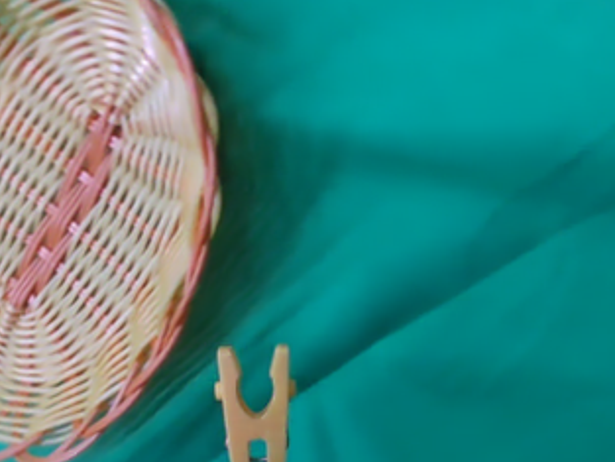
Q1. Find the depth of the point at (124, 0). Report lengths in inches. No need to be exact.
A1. The depth is 11 inches.

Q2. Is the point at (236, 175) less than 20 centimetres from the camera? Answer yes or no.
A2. no

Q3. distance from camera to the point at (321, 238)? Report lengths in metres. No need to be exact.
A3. It's 0.29 metres away.

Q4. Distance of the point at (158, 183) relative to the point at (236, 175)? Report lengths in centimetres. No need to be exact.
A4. It comes to 3 centimetres.

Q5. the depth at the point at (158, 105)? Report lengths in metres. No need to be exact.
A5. 0.29 metres.

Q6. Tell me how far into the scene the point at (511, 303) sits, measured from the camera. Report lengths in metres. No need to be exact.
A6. Somewhere near 0.26 metres.

